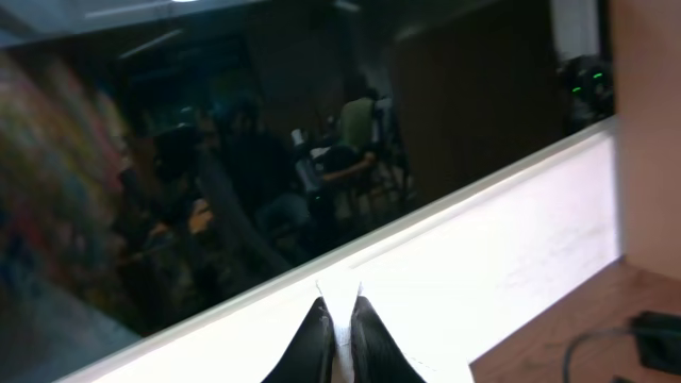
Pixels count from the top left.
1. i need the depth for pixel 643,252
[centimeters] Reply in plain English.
From the viewpoint of this photo, pixel 643,252 is 89.2 centimeters away.
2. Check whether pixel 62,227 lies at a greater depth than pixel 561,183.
No.
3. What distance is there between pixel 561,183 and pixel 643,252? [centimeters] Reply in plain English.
Going straight from pixel 561,183 to pixel 643,252 covers 32.8 centimeters.
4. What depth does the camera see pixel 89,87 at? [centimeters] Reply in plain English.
The depth at pixel 89,87 is 46.7 centimeters.
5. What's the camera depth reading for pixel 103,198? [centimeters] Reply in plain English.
The distance between the lens and pixel 103,198 is 49.2 centimeters.
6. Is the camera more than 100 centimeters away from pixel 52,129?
No.
